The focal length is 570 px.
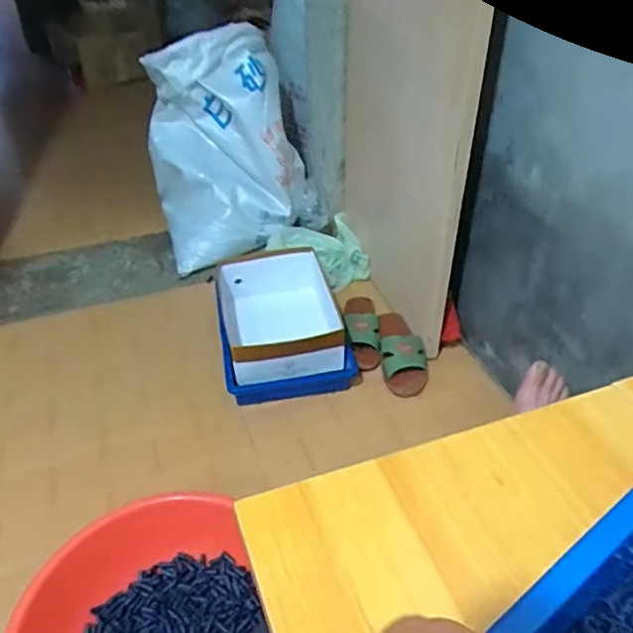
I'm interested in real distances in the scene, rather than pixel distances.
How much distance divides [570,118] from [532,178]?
0.123 metres

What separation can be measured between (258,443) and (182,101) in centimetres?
79.3

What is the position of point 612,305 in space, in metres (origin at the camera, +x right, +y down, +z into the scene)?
(0.413, -0.016, 0.795)

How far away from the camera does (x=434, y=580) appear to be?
31.4cm

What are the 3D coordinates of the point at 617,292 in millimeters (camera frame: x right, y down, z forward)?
(413, -33, 782)

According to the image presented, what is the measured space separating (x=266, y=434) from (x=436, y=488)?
67.2 cm

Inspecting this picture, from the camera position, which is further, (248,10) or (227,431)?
(248,10)

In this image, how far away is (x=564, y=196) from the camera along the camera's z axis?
83.2 centimetres

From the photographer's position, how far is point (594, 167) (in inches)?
29.99

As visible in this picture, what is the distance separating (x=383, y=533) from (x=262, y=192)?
1.127m

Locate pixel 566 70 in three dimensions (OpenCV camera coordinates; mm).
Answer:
(330, -324, 753)

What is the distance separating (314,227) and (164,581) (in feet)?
2.975

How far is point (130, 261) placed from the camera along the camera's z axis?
132.1 cm

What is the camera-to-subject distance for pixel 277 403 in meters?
1.060

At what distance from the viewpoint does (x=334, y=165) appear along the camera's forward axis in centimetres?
139.1

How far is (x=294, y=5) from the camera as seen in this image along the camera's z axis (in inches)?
54.35

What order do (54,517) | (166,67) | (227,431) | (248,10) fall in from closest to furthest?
(54,517), (227,431), (166,67), (248,10)

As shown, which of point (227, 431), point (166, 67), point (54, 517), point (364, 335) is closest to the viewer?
point (54, 517)

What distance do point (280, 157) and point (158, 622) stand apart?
987 millimetres

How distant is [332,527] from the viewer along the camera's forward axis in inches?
13.13

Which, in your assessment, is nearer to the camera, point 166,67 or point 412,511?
point 412,511

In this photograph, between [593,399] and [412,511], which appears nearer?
[412,511]

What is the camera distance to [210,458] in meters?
0.964
